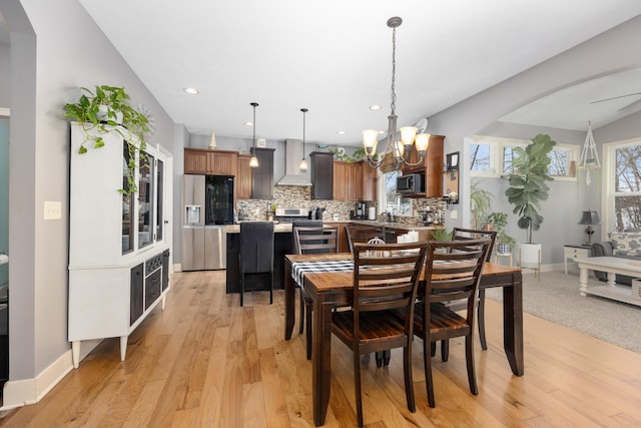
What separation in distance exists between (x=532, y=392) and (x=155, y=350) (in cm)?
273

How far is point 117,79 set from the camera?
280cm

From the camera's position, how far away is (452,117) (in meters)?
4.27

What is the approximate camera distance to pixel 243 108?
4.43m

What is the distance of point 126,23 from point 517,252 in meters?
6.36

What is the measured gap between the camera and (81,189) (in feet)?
6.61

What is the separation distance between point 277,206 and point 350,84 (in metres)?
3.56

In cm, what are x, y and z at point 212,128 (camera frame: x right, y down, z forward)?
(-206, -163, 556)

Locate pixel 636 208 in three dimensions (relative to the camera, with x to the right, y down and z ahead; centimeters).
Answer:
(540, -9, 497)

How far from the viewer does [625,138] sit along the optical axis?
5.09 meters

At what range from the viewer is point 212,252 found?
17.3ft

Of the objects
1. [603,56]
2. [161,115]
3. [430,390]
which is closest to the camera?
[430,390]

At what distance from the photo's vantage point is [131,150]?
7.41ft

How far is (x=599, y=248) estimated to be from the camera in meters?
4.43

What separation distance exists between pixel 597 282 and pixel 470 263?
13.5ft

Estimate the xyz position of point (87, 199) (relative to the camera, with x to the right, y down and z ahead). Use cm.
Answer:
(-163, -10, 203)

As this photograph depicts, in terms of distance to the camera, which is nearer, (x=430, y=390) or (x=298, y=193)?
(x=430, y=390)

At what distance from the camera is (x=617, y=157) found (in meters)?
5.28

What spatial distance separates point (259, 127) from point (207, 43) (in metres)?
2.77

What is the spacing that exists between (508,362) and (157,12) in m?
3.79

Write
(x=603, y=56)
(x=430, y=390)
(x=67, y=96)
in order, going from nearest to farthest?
(x=430, y=390)
(x=67, y=96)
(x=603, y=56)

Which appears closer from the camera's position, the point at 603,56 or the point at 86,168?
the point at 86,168

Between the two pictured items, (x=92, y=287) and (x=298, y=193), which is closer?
(x=92, y=287)
